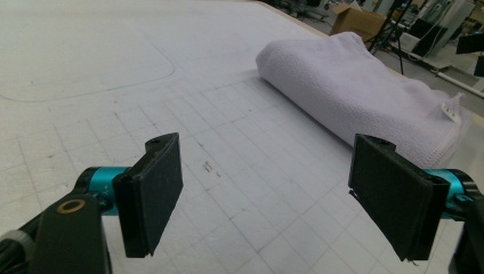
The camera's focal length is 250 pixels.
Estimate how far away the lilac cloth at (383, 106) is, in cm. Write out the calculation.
Actual size ~ 19.2 cm
Opposite edges: (271, 43), (456, 148)
Size in pixels = sqrt((456 - 271)**2 + (148 - 43)**2) = 213 px
Depth = focal length * actual size / size in pixels = 250 * 19.2 / 213 = 22.5 cm
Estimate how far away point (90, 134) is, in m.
0.170
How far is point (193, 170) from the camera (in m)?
0.168
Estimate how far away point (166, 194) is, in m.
0.084
